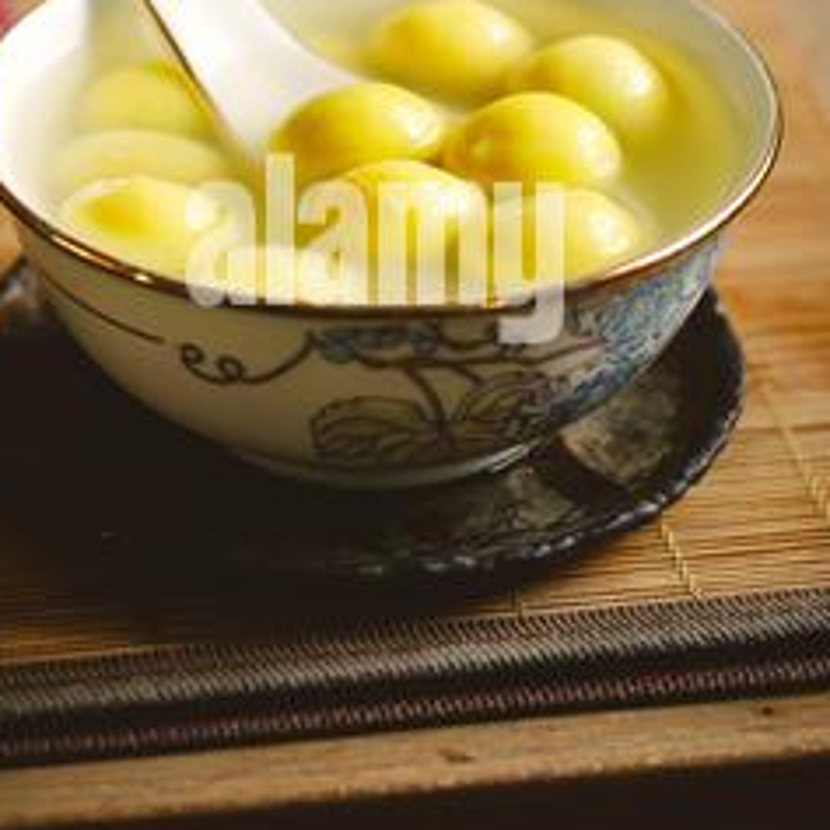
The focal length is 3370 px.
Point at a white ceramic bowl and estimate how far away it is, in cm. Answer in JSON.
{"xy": [362, 351], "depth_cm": 44.3}
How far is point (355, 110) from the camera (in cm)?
48.7
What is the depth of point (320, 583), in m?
0.466
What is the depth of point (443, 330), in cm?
44.0
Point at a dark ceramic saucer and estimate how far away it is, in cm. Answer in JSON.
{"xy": [292, 523], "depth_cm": 47.5}
